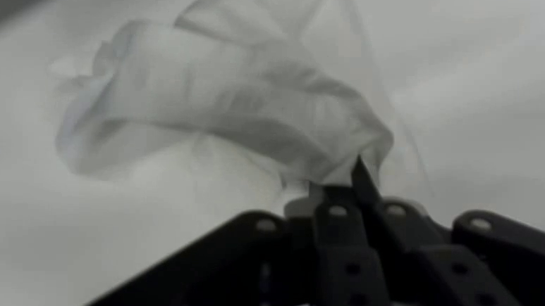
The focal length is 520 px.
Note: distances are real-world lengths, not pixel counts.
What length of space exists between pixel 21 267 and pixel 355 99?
15.7 centimetres

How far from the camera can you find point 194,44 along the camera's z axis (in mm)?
158

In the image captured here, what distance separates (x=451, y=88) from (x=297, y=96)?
0.182 feet

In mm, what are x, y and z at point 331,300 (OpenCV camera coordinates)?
(10, 25, 90)

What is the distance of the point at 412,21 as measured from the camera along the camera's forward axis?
0.561 feet

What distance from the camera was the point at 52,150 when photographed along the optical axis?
0.649 ft

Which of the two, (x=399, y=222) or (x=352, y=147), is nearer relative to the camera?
(x=399, y=222)

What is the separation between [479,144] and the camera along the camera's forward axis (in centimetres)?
18.0

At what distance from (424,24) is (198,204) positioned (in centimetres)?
10.1

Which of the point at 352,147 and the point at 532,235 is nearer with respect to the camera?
the point at 532,235

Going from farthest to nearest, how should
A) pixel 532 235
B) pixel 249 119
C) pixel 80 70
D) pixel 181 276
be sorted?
pixel 80 70 > pixel 249 119 > pixel 532 235 > pixel 181 276

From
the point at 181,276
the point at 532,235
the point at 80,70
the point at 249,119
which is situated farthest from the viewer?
the point at 80,70

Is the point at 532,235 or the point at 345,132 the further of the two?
the point at 345,132

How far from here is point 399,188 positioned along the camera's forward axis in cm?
18.5

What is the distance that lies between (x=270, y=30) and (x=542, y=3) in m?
0.086

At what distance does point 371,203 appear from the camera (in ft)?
0.449

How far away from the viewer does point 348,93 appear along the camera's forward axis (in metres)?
0.159

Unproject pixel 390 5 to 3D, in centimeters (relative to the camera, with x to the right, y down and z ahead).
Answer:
(3.9, -4.8, 17.0)

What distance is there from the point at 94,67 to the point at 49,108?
0.090 ft

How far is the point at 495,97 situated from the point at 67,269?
0.177 metres

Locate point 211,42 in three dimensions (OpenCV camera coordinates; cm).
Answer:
(-1.9, -3.4, 15.8)

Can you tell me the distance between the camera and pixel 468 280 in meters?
0.098

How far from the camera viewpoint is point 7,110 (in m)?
0.195
